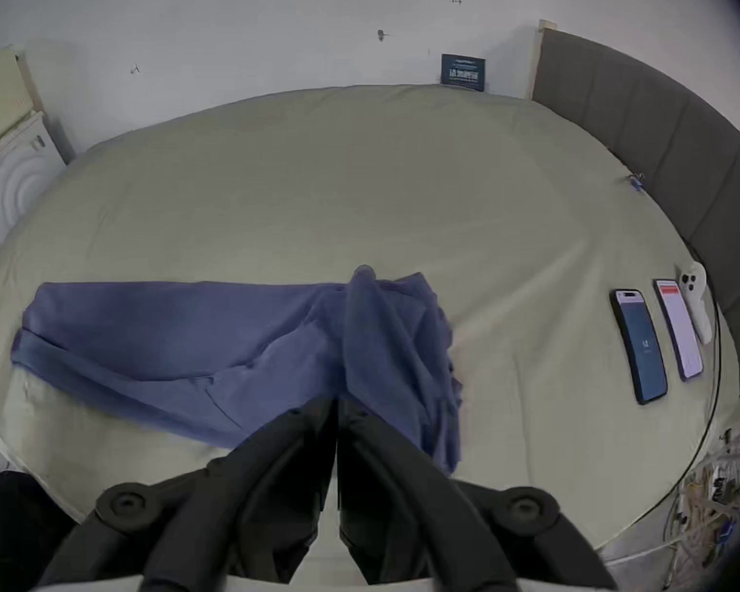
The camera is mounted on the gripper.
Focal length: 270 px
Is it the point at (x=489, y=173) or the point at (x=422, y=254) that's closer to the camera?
the point at (x=422, y=254)
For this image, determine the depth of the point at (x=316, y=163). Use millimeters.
411 mm
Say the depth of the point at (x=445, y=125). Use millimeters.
508 mm
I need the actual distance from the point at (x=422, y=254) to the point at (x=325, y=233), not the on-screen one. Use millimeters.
117 mm
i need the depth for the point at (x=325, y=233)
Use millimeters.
317 mm
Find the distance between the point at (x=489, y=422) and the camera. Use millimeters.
208 mm
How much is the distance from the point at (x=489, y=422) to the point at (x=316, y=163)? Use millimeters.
427 mm
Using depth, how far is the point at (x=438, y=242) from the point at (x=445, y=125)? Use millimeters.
372 mm
